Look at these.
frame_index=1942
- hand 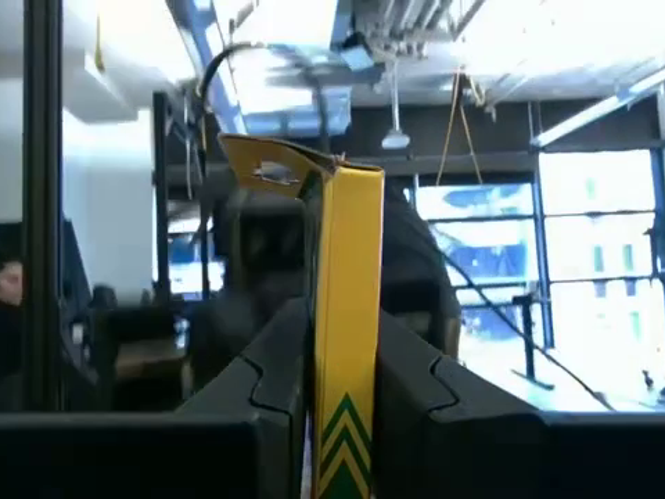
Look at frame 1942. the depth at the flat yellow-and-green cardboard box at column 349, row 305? 0.08 meters
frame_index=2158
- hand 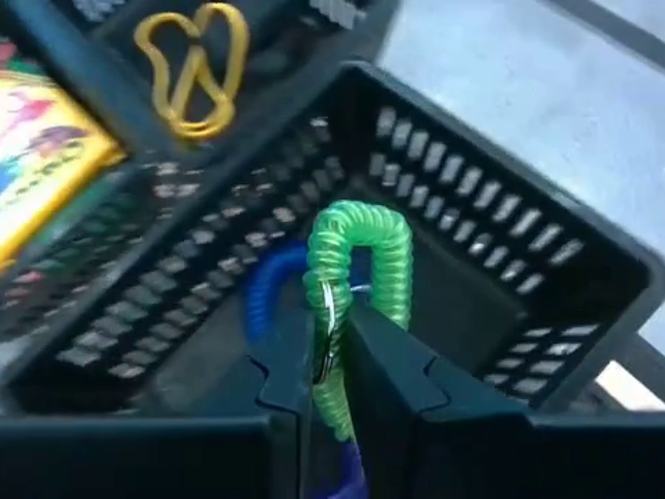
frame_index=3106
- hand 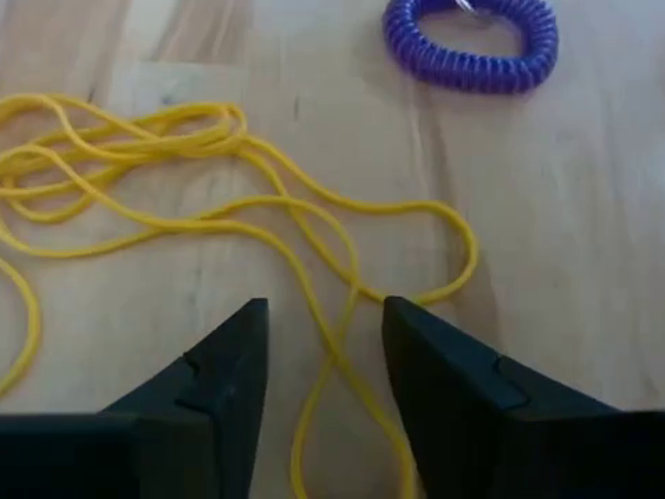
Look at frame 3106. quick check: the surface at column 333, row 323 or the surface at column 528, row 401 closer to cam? the surface at column 528, row 401
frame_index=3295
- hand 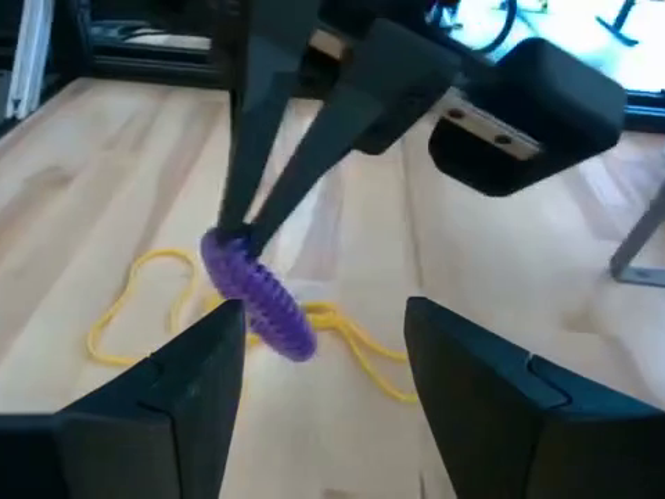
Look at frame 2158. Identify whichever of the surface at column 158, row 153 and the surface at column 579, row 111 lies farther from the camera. the surface at column 579, row 111
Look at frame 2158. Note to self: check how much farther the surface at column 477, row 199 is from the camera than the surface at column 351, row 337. 0.06 meters
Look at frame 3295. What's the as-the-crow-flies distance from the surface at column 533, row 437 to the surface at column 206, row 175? 0.35 meters
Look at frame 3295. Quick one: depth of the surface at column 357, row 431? 0.22 meters
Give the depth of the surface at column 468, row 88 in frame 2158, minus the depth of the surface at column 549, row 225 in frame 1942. -3.20 meters
